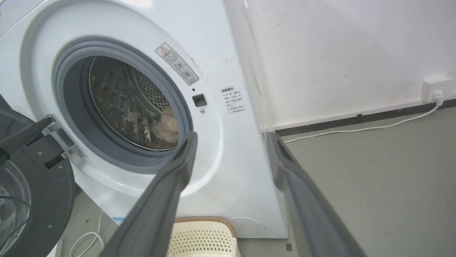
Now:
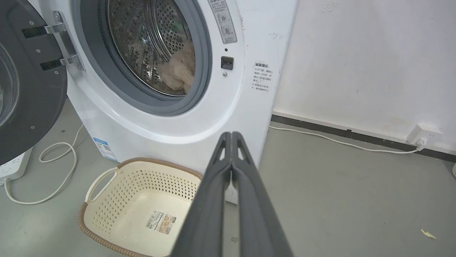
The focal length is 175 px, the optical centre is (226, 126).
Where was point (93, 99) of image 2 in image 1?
[101, 179]
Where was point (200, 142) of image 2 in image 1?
[209, 184]
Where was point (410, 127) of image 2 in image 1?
[418, 86]
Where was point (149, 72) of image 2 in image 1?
[147, 136]
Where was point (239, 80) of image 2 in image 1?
[216, 110]
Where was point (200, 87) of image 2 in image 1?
[186, 132]
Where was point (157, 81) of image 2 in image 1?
[157, 141]
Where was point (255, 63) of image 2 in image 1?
[221, 90]
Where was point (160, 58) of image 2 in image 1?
[155, 119]
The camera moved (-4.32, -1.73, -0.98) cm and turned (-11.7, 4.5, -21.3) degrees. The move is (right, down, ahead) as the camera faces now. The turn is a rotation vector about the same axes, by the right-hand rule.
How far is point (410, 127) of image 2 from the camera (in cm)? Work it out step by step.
Same point in image 1: (418, 86)
Lens distortion: too large to triangulate
Depth ≈ 75.4 cm
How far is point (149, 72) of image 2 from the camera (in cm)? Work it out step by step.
Same point in image 1: (147, 136)
Lens distortion: small
With the camera's turn undone = (147, 136) rotated by (11.7, -4.5, 21.3) degrees = (136, 66)
Shift in x = 136 − 149 = -13 px
Pixels from centre = 136 − 226 = -90 px
Depth = (focal length × move right − pixels from centre × move ahead) ÷ shift = (175 × (-4.32) − (-90) × (-0.98)) ÷ (-13) = (-756 − 88.2) ÷ (-13) = -844.2 ÷ (-13) = 64.9 cm
